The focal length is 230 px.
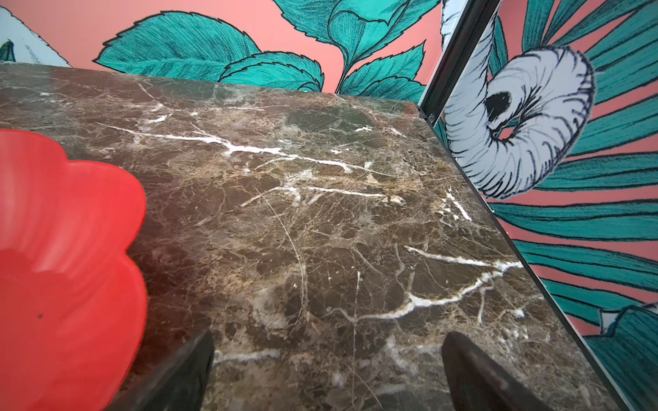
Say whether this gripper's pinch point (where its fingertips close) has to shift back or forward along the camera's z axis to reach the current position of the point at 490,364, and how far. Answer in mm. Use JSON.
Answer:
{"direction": "back", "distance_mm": 24}

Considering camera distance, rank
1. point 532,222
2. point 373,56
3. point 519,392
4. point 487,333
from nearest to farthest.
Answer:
1. point 519,392
2. point 487,333
3. point 532,222
4. point 373,56

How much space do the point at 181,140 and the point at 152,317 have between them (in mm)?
178

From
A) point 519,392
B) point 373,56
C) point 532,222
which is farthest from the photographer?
point 373,56

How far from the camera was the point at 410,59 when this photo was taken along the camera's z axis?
0.383 m

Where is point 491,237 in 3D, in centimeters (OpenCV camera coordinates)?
(16.9, 2.8, 23.8)

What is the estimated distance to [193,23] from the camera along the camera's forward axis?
0.299 m

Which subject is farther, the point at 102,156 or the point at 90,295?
the point at 102,156

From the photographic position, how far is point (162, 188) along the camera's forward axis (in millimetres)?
211

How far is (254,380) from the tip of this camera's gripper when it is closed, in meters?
0.076

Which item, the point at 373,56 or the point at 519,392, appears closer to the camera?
the point at 519,392

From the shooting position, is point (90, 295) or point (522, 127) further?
point (522, 127)

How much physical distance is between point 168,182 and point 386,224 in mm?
210

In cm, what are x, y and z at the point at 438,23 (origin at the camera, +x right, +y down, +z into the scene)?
(16.8, -26.2, 35.1)

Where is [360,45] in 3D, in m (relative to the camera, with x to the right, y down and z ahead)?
(0.052, -0.232, 0.355)

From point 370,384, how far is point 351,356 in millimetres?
18

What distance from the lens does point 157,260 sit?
0.172 m

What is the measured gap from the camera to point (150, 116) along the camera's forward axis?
27.1cm

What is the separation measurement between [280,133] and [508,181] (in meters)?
0.309

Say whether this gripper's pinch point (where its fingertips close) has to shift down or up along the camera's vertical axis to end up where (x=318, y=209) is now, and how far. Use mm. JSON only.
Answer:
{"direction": "up", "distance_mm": 49}

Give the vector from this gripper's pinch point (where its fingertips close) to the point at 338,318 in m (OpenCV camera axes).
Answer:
(0.009, 0.024, 0.073)

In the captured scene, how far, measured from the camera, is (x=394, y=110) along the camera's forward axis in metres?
0.370

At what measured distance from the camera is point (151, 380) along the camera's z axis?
0.221 ft

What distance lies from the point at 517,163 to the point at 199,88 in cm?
43.6

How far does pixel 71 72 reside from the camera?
29.8cm

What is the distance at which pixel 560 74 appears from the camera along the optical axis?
0.254 m

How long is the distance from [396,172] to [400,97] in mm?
219
